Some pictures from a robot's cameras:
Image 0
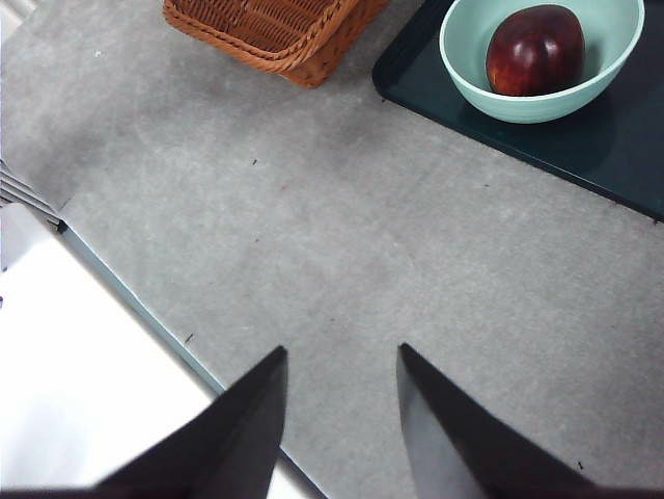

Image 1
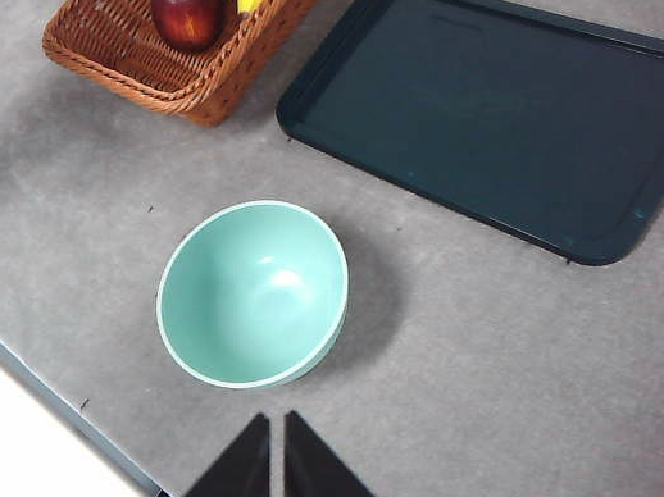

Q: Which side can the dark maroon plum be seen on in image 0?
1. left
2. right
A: 2. right
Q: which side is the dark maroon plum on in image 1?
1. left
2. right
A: 1. left
